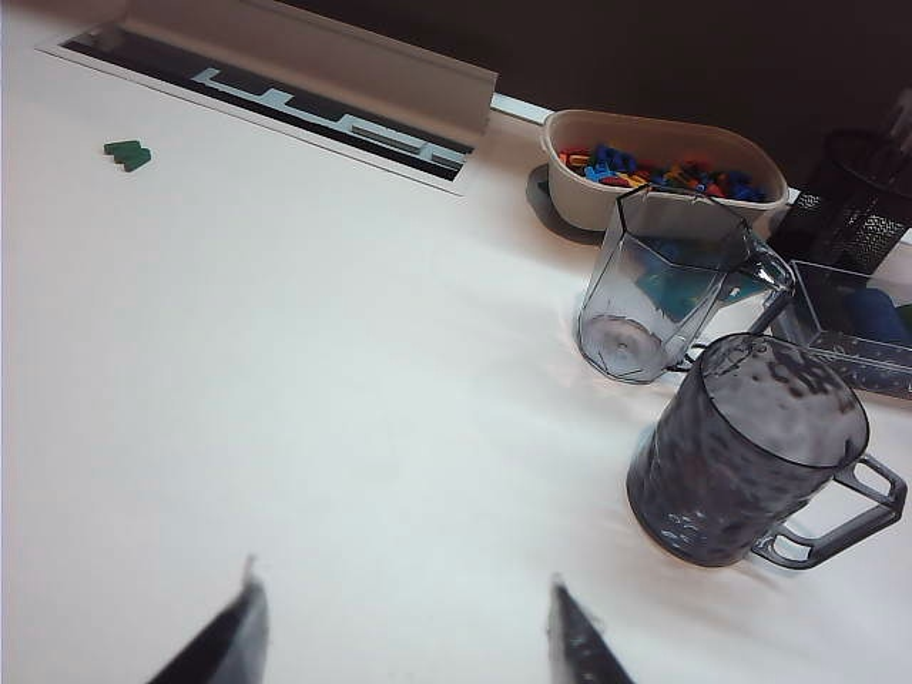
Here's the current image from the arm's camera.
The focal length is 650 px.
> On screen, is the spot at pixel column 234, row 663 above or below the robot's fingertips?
below
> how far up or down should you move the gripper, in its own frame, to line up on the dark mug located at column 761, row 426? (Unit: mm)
down: 136 millimeters
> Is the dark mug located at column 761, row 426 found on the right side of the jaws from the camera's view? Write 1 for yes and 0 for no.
1
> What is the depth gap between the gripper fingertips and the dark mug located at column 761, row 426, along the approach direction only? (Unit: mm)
209 millimeters
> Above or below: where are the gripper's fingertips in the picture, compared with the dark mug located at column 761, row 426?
below
